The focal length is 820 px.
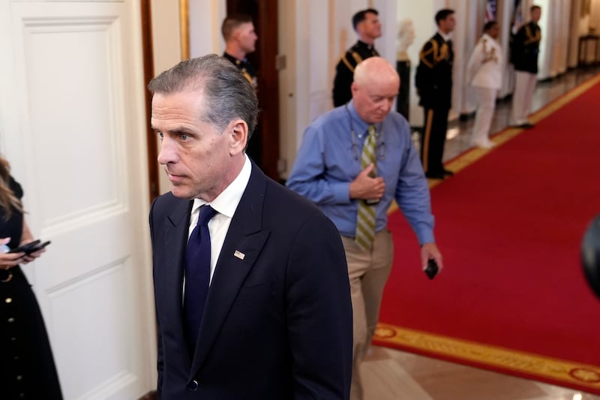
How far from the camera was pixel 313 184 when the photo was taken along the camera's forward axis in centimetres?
372

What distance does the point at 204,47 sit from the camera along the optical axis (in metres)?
6.43

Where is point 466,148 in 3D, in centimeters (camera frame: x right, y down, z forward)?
(238, -74, 1167)

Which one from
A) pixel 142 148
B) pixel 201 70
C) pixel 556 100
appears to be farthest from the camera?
pixel 556 100

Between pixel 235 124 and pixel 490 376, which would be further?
pixel 490 376

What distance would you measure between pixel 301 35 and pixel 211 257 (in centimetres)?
661

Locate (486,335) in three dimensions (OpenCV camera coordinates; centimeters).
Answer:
(118, 86, 515)

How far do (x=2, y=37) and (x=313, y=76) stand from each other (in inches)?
230

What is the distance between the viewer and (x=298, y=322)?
75.3 inches

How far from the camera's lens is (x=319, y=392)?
1.95 meters

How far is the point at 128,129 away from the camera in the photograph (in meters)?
3.77

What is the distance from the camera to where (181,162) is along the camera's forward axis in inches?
72.6

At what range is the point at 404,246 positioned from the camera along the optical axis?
700cm

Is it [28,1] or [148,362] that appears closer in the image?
[28,1]

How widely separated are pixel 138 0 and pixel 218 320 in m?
2.23

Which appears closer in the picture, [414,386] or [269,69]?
[414,386]

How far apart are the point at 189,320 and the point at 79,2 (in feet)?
6.21

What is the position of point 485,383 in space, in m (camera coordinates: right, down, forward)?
(1.04, 1.03, 4.55)

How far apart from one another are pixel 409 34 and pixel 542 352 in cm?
691

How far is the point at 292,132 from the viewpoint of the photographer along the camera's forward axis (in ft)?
27.9

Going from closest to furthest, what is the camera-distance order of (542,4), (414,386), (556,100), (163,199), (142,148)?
(163,199) < (142,148) < (414,386) < (556,100) < (542,4)

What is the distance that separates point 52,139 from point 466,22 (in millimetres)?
11851

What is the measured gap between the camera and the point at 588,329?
5242mm
